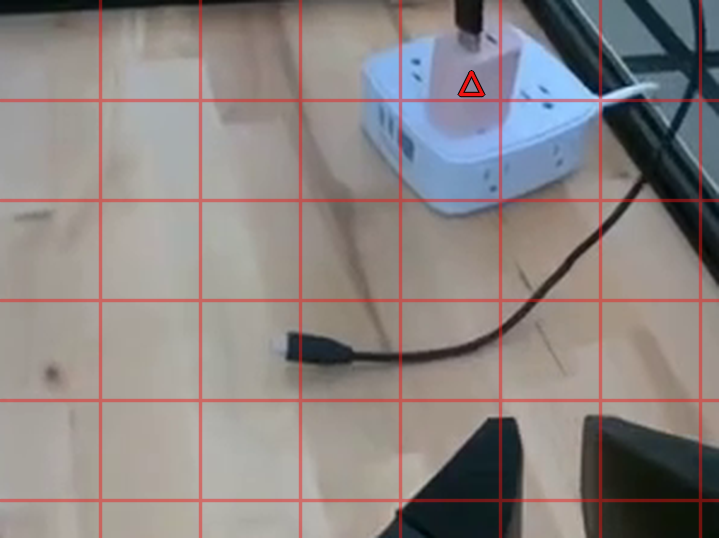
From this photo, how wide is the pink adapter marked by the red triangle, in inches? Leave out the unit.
1.7
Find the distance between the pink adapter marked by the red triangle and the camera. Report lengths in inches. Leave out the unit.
14.8
